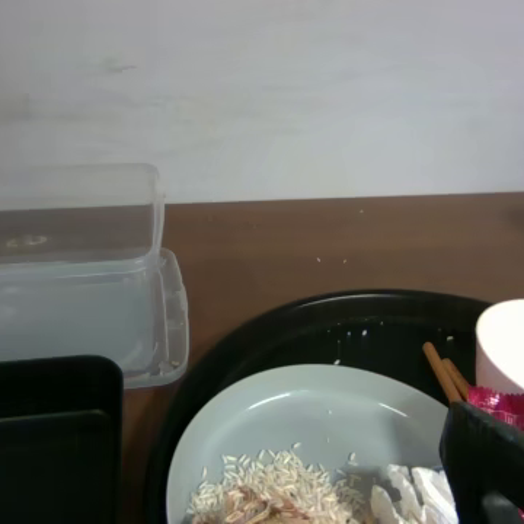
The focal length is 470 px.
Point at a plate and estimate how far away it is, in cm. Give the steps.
Position in the image: (334, 422)
Endpoints: (172, 457), (437, 401)
Size in pixels = √((437 − 172)² + (457 − 401)²) = 271 px
Real size ≈ 16.9 cm
Distance from the camera = focal length × real size / size in pixels = 470 × 16.9 / 271 = 29.3 cm
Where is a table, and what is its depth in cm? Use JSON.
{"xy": [332, 248], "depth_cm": 52.6}
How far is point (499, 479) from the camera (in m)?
0.077
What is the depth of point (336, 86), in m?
0.583
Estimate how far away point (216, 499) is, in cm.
25.5
